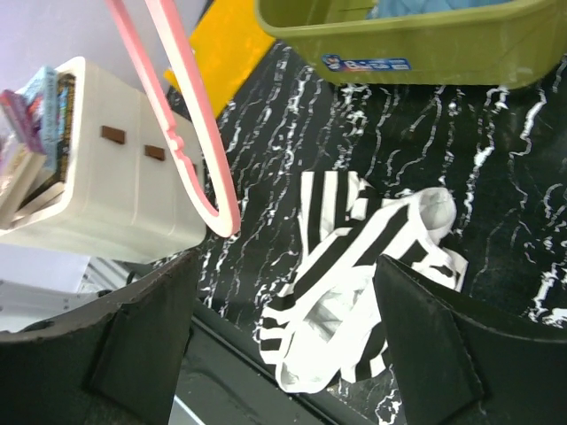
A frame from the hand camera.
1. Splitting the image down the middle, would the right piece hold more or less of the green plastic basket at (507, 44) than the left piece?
More.
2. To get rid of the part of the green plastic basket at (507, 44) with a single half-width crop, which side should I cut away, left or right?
Right.
